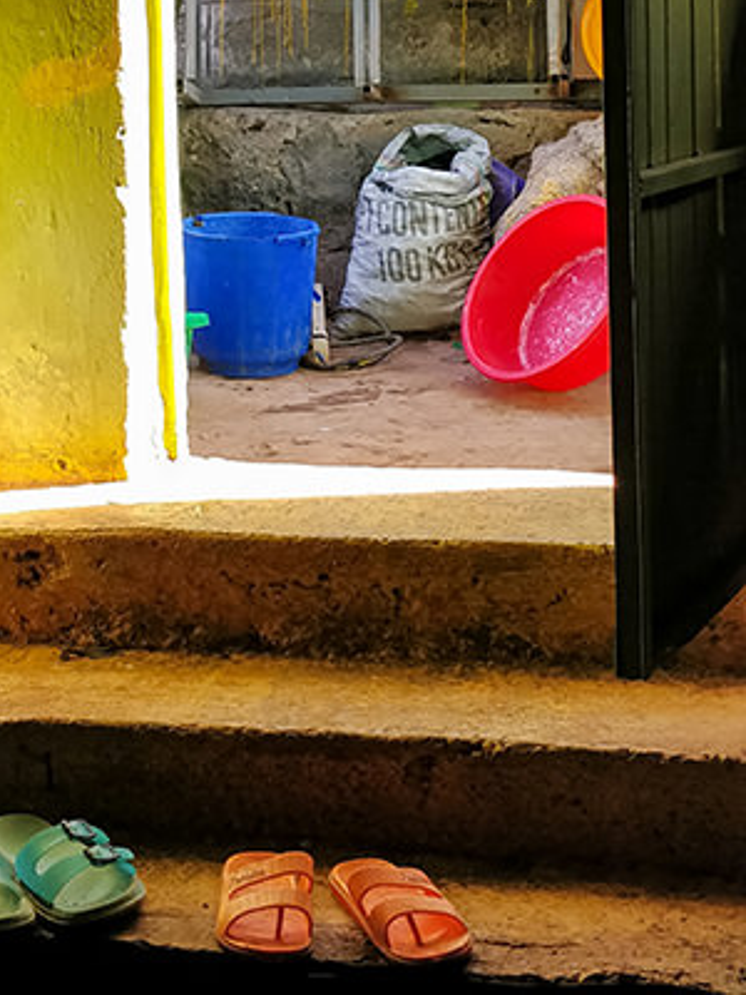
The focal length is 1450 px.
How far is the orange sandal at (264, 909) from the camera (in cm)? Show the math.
Edges: (264, 851), (264, 954)
Physical size ≈ 17.1 cm
Size in pixels = 954 − 851 = 103 px
Distance = focal length × physical size / size in pixels = 1450 × 17.1 / 103 = 240.7 cm
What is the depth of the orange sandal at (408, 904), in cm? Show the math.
Edges: (358, 858), (440, 962)
Physical size ≈ 21.5 cm
Size in pixels = √((440 − 358)² + (962 − 858)²) = 132 px
Distance = focal length × physical size / size in pixels = 1450 × 21.5 / 132 = 236.2 cm
